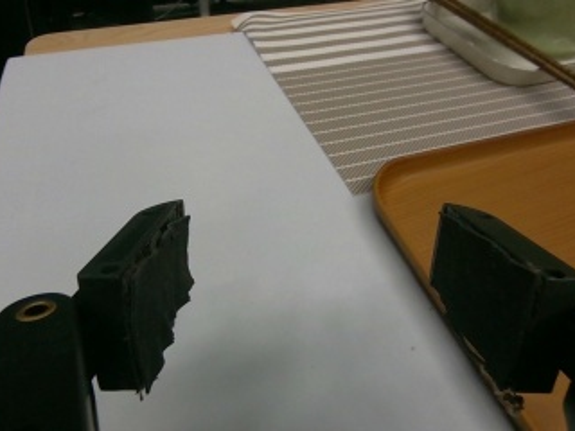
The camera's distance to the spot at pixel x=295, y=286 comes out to 18.9 cm.
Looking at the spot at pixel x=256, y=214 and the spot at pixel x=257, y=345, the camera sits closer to the spot at pixel x=257, y=345.
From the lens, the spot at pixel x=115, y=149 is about 23.4 cm away.
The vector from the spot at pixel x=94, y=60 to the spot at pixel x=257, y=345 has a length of 26.8 cm.
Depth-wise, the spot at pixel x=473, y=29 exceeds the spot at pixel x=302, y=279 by 20.0 cm.
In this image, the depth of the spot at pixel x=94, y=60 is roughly 30.5 cm.
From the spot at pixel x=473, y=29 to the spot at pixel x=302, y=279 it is 34.4 cm.
